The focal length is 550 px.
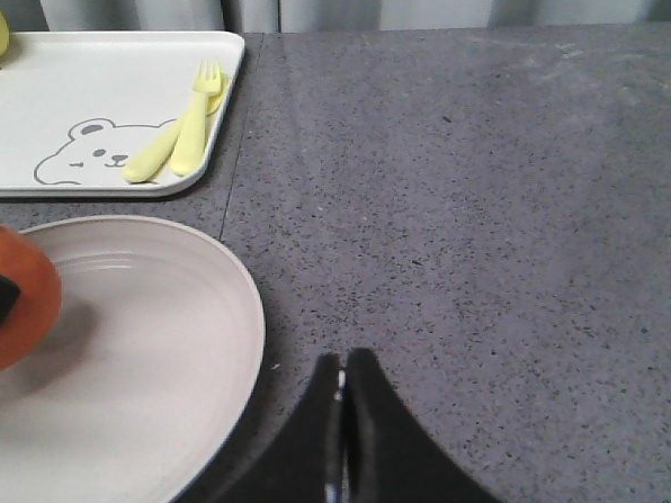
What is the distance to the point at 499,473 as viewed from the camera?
24.2 cm

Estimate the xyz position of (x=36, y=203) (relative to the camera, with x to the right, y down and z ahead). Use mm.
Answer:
(-207, -34, 390)

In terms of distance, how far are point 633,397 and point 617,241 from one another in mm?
115

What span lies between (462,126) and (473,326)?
21.0 cm

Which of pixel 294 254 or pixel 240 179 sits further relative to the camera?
pixel 240 179

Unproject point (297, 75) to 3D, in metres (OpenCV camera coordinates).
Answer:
(-0.036, -0.167, 0.525)

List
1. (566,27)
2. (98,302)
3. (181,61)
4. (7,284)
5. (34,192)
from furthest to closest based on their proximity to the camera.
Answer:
(566,27), (181,61), (34,192), (98,302), (7,284)

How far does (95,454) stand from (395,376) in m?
0.143

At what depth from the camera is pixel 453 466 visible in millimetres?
73

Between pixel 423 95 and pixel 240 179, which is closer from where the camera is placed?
pixel 240 179

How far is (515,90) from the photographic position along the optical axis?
49.5cm

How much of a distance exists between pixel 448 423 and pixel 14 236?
0.220 m

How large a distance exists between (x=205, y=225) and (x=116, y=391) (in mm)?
128

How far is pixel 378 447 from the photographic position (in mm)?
78

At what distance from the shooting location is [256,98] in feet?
1.615

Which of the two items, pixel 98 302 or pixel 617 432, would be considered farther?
pixel 98 302

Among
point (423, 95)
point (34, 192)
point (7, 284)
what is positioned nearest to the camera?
point (7, 284)

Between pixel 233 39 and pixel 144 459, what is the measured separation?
430 mm

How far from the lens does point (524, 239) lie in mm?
351

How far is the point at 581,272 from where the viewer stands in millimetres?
328

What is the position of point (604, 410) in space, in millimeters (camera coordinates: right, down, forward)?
(126, 75, 263)

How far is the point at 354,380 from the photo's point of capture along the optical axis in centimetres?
9.8

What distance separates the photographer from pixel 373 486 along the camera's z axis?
0.068 m
